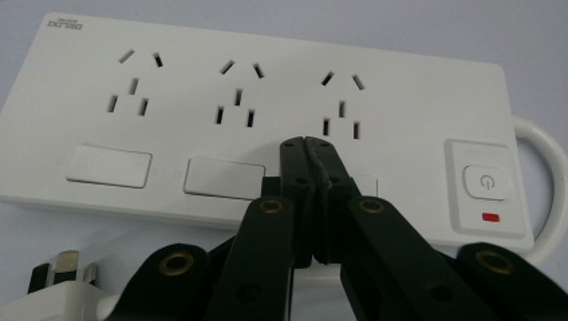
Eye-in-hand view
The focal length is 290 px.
Operator: Give me the depth of the point at 531,134. Tell me briefly.
Robot: About 14.0 centimeters.
Operator: Roughly how far is the white plug at 58,286 from the point at 255,50 in the actual scene? Tell me briefly.
Robot: Roughly 11.4 centimeters.
Operator: Depth-wise, the white power strip at 268,100 or the white plug at 58,286: which comes first? Answer in a sentence.
Robot: The white plug is nearer.
Operator: Estimate how far from the lens the power button at 484,181 is. Tell me briefly.
Robot: 11.4 centimeters from the camera.
Operator: How far back from the lens is the point at 535,209? Tell me briefly.
Robot: Around 13.8 centimeters.
